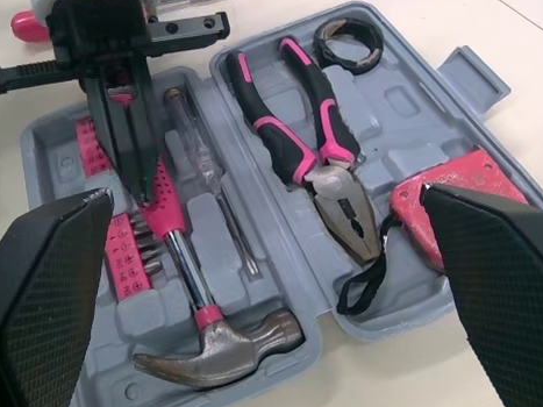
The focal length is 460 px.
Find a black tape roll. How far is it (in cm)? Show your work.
Pixel: (364, 31)
Opposite edges: (315, 37), (381, 52)
Apparent span = √((381 - 315)² + (52 - 37)²) = 68 px
Physical span ≈ 4.3 cm
Distance = focal length · physical span / apparent span = 460 · 4.3 / 68 = 29.1 cm
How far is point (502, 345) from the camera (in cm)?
7.4
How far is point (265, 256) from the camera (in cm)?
22.8
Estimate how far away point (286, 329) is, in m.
0.21
